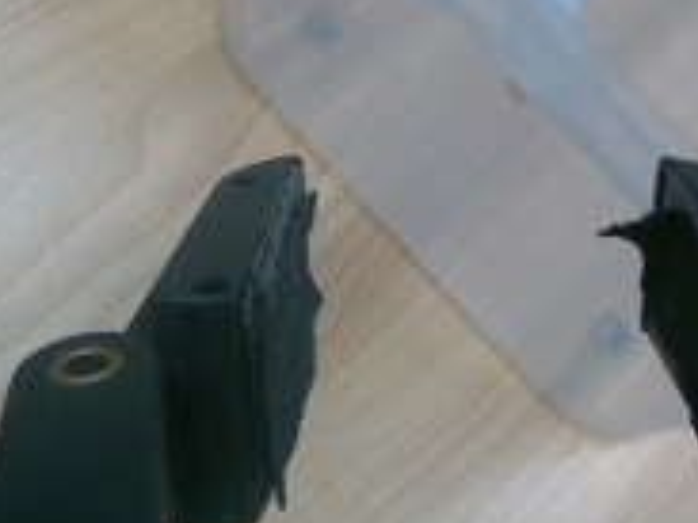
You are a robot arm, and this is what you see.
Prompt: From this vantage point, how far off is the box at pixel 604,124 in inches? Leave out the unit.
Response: 5.1

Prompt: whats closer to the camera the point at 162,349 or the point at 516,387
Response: point at 162,349

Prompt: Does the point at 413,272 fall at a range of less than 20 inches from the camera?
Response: Yep

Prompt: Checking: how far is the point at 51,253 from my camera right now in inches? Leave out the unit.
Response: 8.1

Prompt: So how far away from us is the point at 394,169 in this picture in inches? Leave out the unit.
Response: 8.2

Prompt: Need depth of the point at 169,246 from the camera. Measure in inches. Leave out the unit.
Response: 8.4

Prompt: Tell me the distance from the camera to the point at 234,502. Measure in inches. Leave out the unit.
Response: 3.3

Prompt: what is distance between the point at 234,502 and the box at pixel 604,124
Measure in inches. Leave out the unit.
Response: 3.3

